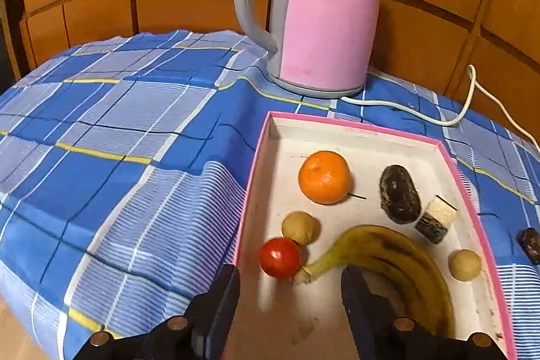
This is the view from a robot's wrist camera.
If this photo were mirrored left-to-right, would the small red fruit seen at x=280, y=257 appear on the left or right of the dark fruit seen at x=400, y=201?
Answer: right
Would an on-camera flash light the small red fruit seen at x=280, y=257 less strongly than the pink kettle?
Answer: no
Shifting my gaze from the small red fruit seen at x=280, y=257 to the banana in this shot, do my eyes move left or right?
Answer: right
